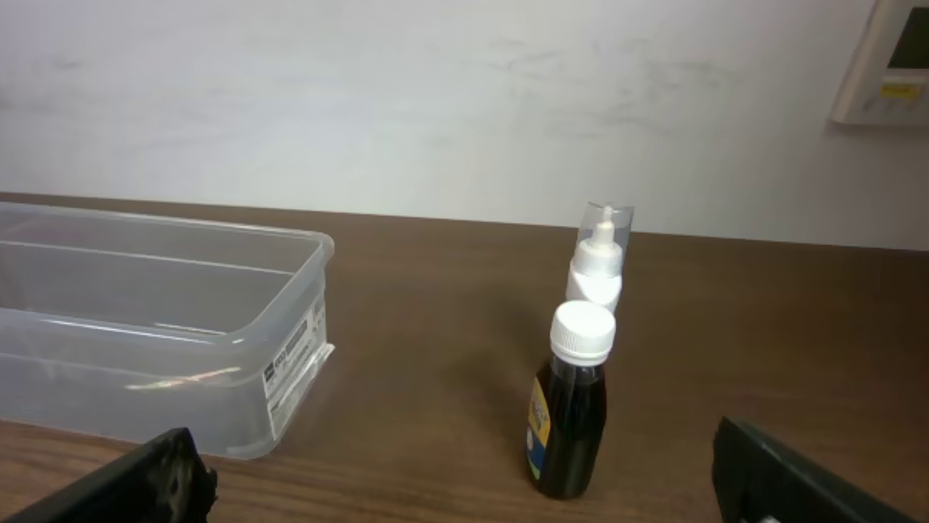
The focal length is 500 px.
Query: Distance, please: fingertips to the container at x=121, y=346. Use centimeters. Just the number.
Result: 23.2
Query: Distance, please: fingertips to the spray bottle at x=599, y=251. Use centimeters. Just the number.
Result: 23.2
Query: Distance, please: fingertips to the dark bottle at x=572, y=401. Use centimeters. Just the number.
Result: 17.1
